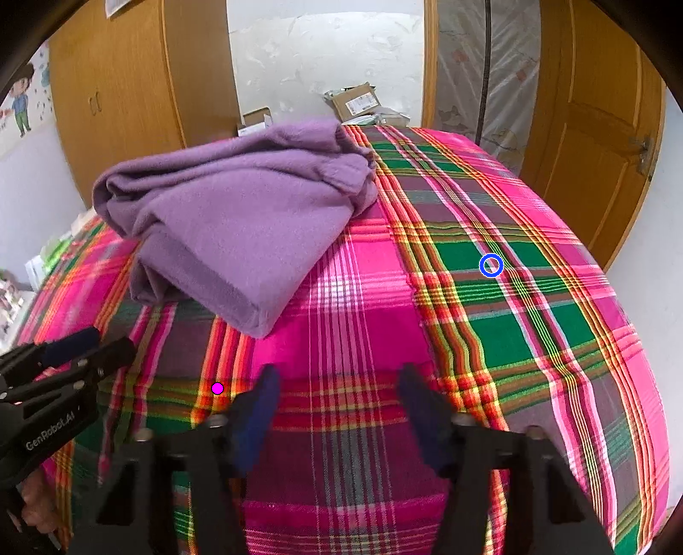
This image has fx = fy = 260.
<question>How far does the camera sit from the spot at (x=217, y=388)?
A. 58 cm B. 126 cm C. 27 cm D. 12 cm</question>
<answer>D</answer>
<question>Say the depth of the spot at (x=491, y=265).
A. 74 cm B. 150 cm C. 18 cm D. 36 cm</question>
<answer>C</answer>
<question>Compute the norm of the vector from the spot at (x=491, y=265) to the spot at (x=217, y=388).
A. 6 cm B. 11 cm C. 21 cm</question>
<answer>C</answer>
